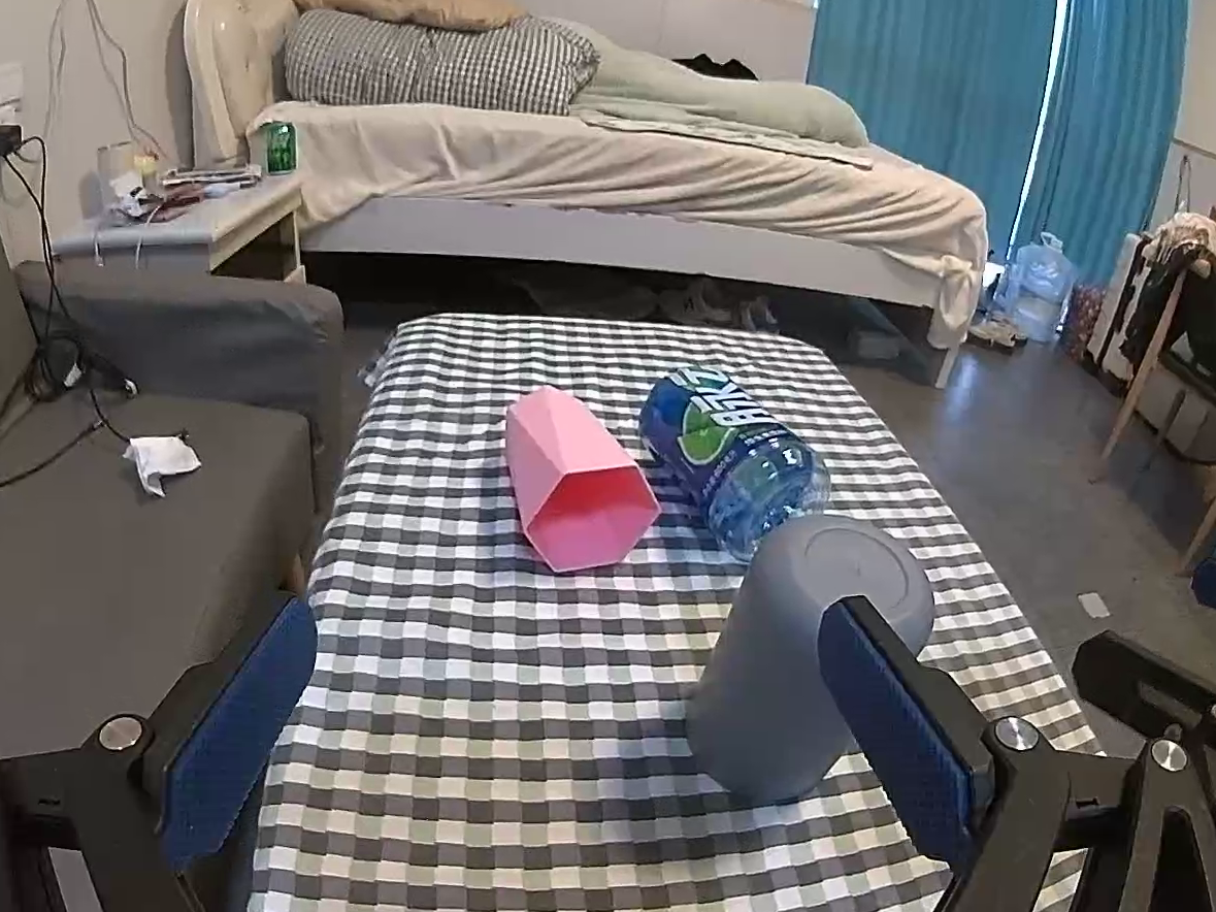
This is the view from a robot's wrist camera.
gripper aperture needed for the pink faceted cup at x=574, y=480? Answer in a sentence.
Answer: The estimated width of the pink faceted cup at x=574, y=480 is 6.3 cm.
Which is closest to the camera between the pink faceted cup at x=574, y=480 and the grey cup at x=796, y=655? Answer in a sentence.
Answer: The nearer to the camera, of the pink faceted cup at x=574, y=480 and the grey cup at x=796, y=655, is the grey cup.
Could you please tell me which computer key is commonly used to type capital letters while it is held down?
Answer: The Shift key
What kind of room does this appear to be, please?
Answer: A bedroom
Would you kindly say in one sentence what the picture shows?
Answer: The picture shows a gripper over a cloth-covered table holding a few drink containers, with a bed in the background.
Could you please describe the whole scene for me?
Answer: A gripper with blue pads reaches over a table covered with a checked cloth, where a pink faceted cup and a plastic bottle lie on their sides near a grey cup-shaped object. Behind the table is a bed with a checked pillow and rumpled bedding, with a grey sofa to the left and blue curtains to the right.
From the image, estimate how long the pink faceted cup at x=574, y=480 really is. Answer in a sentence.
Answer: At its longest, the pink faceted cup at x=574, y=480 measures roughly 10.3 cm.
